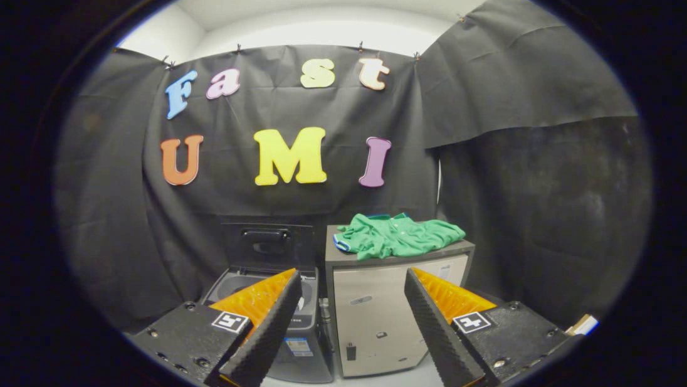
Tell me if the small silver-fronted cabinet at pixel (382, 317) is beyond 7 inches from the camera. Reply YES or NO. YES
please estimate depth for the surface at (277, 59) ~35.7 inches
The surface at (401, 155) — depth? ~40.8 inches
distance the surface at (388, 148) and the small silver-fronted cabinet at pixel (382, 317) ~34.8 inches
